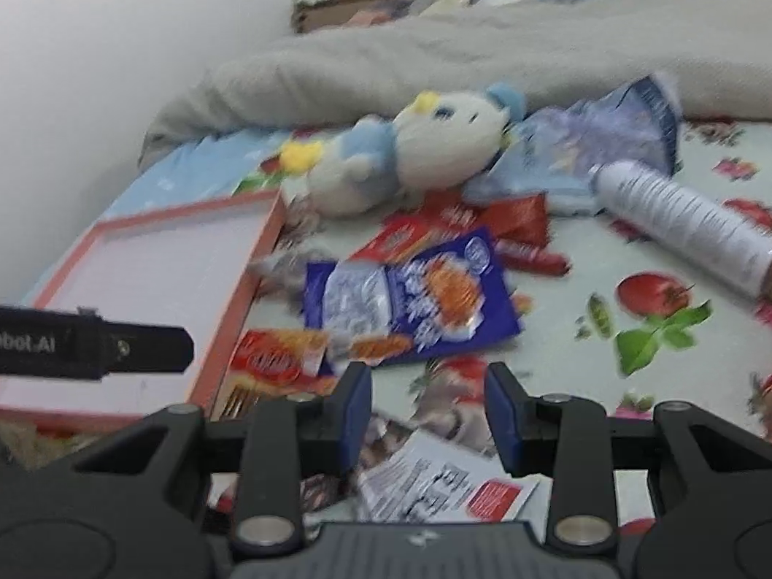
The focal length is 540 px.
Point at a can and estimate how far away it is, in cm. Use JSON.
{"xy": [707, 233], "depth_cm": 42.9}
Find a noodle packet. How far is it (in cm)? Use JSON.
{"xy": [444, 302], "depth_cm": 44.7}
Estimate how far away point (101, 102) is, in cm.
115.5
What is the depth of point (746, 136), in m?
0.638
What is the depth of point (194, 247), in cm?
62.9
